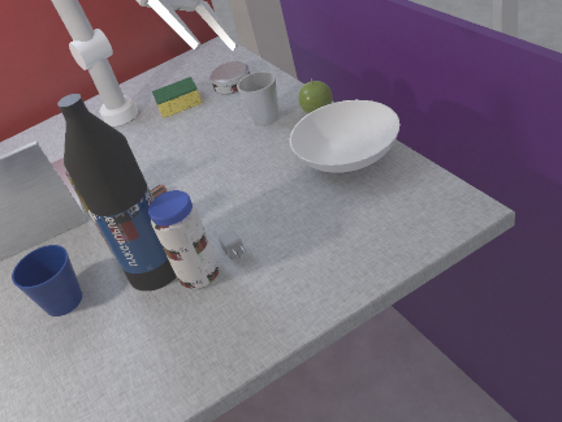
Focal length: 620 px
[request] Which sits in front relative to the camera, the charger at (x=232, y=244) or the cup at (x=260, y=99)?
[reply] Looks like the charger.
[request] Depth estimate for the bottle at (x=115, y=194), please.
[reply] 81.1 cm, roughly.
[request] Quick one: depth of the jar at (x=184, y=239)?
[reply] Approximately 84.2 cm.
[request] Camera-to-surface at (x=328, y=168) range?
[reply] It's 99.4 cm away.
